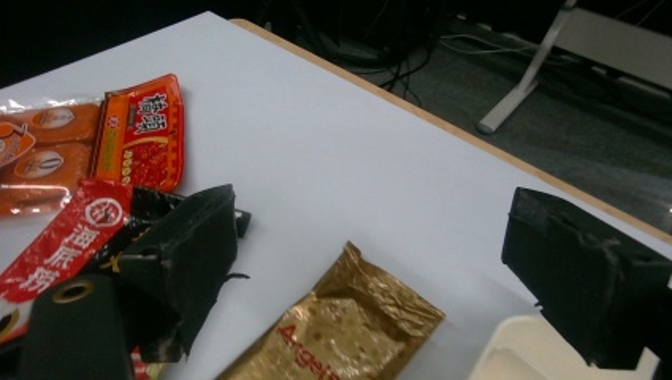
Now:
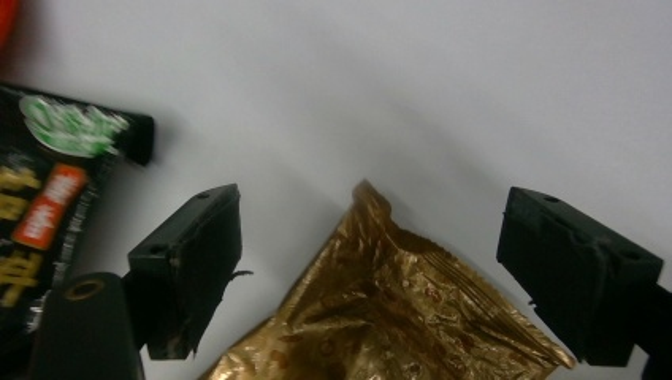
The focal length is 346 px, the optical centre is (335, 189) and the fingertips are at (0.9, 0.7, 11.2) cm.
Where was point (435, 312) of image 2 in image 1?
[383, 300]
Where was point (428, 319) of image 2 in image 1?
[380, 302]
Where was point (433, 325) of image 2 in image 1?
[382, 305]
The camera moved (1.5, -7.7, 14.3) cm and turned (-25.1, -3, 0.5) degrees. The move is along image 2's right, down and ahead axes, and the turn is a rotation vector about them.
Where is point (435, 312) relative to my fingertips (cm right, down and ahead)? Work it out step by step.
Same point in image 1: (383, 300)
Lens distortion: small
Corrected for the turn = (383, 300) rotated by (25.1, 3, -0.5) degrees = (400, 144)
Shift in y = 144 - 312 = -168 px
Pixels from centre = 144 - 189 = -45 px
Depth = (focal length * move down - pixels from centre * move ahead) / shift = (346 * (-7.7) - (-45) * 14.3) / (-168) = (-2664.2 - (-643.5)) / (-168) = -2020.7 / (-168) = 12.0 cm
Right of the camera = (x - centre x) * depth / focal length = (435 - 335) * 12.0 / 346 = 3.5 cm
Down from the camera = (y - centre y) * depth / focal length = (312 - 189) * 12.0 / 346 = 4.3 cm
From the fingertips = (right, down, depth) - fingertips = (3.5, 4.3, 12.0) - (0.9, 0.7, 11.2) = (2.6, 3.6, 0.8) cm
Between the fingers? no
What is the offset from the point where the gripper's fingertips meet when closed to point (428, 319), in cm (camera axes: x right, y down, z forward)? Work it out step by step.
Same point in image 1: (380, 302)
Lens distortion: small
Corrected for the turn = (380, 302) rotated by (25.1, 3, -0.5) degrees = (397, 146)
Shift in y = 146 - 319 = -173 px
Pixels from centre = 146 - 189 = -43 px
Depth = (focal length * move down - pixels from centre * move ahead) / shift = (346 * (-7.7) - (-43) * 14.3) / (-173) = (-2664.2 - (-614.9)) / (-173) = -2049.3 / (-173) = 11.8 cm
Right of the camera = (x - centre x) * depth / focal length = (428 - 335) * 11.8 / 346 = 3.2 cm
Down from the camera = (y - centre y) * depth / focal length = (319 - 189) * 11.8 / 346 = 4.4 cm
From the fingertips = (right, down, depth) - fingertips = (3.2, 4.4, 11.8) - (0.9, 0.7, 11.2) = (2.3, 3.7, 0.6) cm
Between the fingers? no
